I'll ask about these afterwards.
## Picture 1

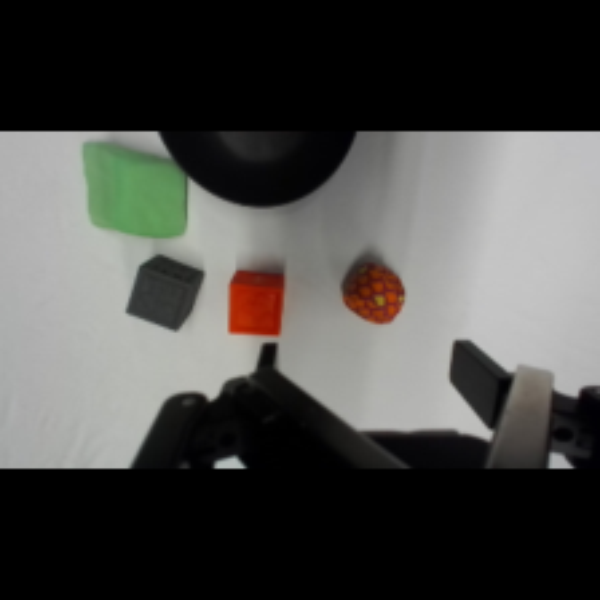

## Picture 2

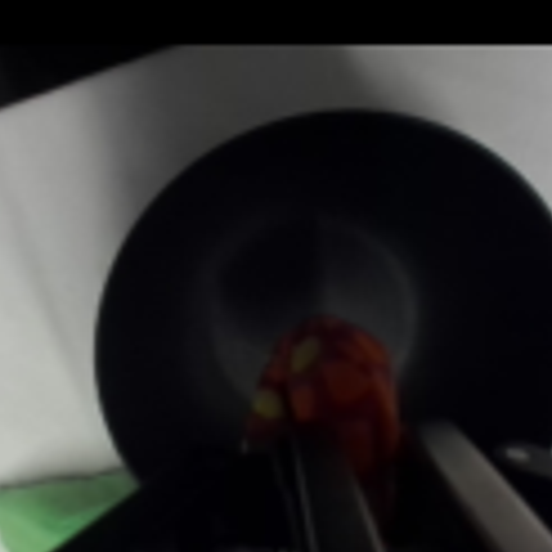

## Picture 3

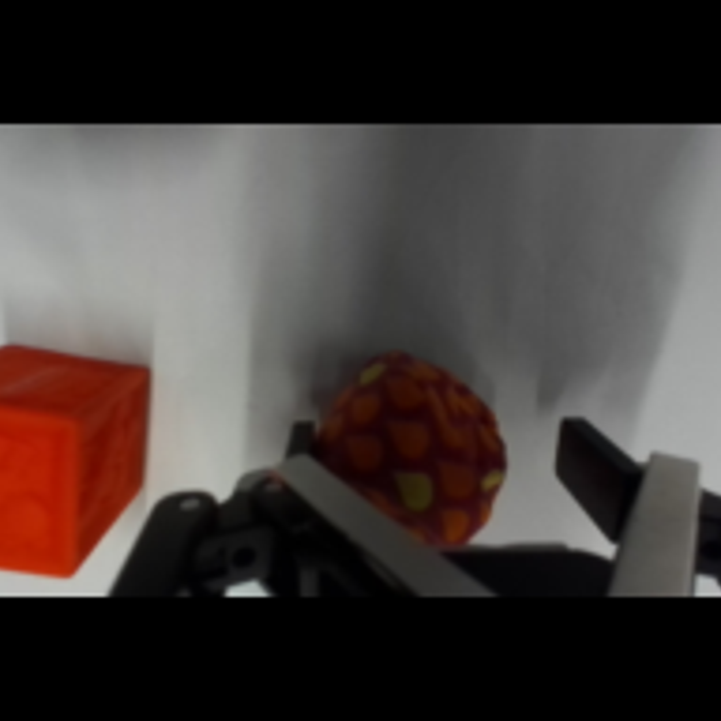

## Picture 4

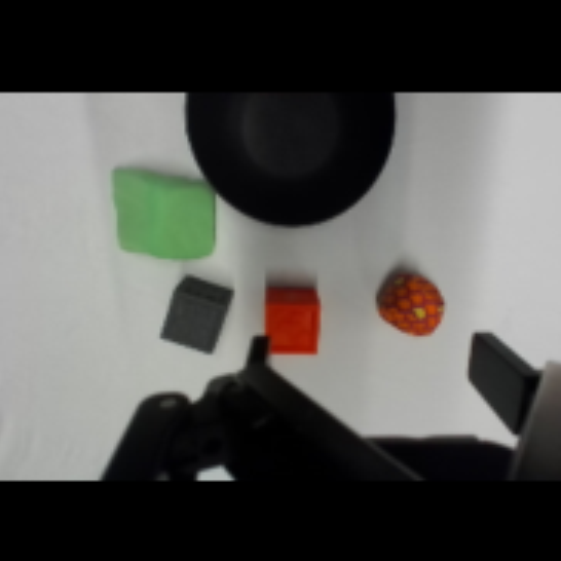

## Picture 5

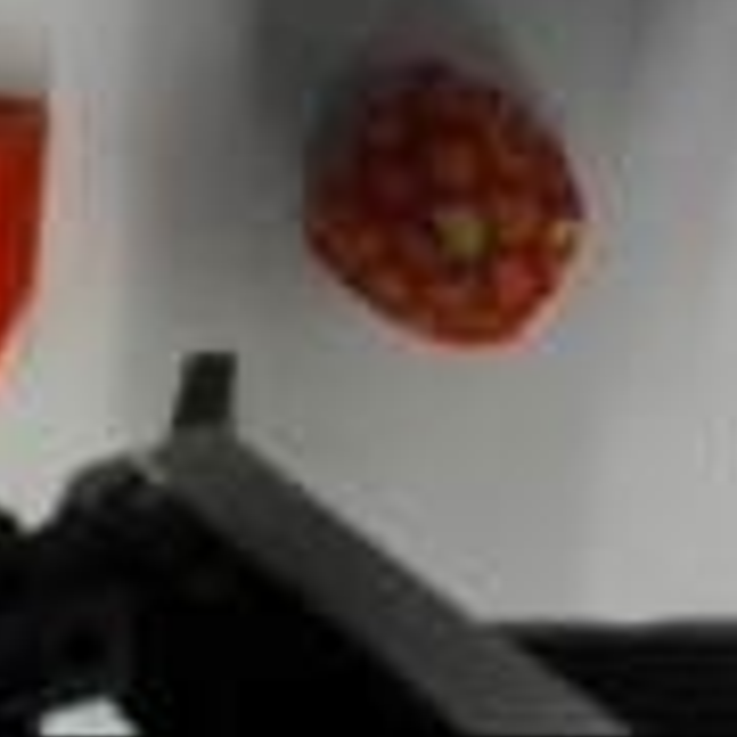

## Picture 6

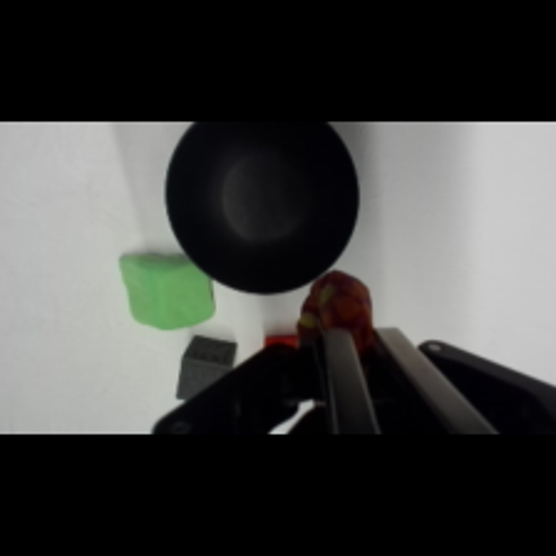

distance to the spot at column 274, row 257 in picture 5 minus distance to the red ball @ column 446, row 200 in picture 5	6 cm
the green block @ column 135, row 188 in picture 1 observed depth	30 cm
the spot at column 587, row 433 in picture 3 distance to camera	13 cm
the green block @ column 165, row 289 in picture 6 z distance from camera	32 cm
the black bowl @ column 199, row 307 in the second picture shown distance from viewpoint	24 cm
